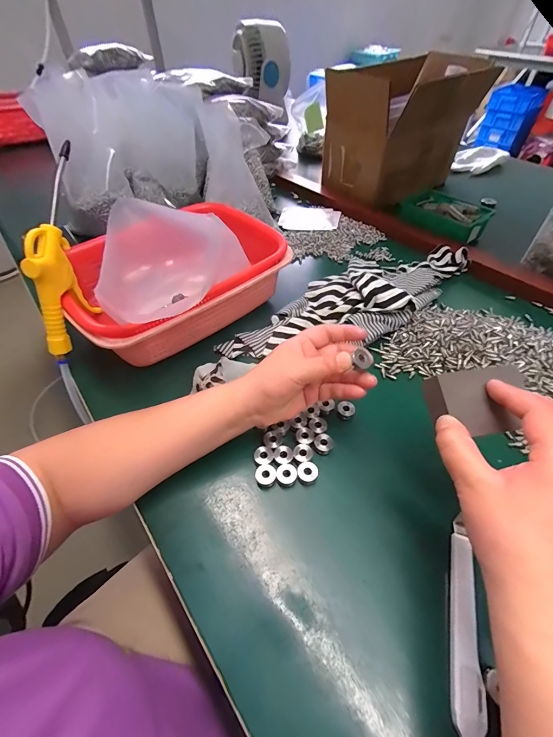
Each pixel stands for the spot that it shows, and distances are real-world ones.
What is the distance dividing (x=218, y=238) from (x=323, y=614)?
1.262ft

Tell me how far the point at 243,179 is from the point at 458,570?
1.945 feet

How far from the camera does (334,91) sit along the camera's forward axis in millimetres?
624

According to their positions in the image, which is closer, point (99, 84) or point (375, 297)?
point (375, 297)

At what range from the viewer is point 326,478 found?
35.6 cm

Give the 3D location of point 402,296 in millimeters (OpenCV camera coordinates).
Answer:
(171, -99, 439)

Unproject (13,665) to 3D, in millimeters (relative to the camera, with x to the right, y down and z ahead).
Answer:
(-158, 179, 193)

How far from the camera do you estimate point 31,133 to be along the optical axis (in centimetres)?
107.2

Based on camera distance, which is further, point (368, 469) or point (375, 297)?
point (375, 297)

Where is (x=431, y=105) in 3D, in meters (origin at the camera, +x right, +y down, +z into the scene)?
(0.282, -0.478, 0.583)

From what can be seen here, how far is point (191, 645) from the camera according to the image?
40.9cm

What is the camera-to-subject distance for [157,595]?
444 mm

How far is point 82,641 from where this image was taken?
0.243m

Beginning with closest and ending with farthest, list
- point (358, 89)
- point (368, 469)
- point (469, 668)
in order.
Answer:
point (469, 668) < point (368, 469) < point (358, 89)

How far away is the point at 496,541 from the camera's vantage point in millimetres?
183

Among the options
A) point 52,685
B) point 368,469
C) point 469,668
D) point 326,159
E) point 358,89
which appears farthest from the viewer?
point 326,159

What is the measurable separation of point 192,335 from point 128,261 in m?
0.174

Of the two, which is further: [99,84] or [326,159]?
[326,159]

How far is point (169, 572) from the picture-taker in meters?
0.271

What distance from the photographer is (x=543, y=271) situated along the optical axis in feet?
1.757

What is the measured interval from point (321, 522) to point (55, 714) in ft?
0.788

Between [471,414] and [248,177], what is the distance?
0.507m

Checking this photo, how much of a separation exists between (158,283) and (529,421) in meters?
0.480
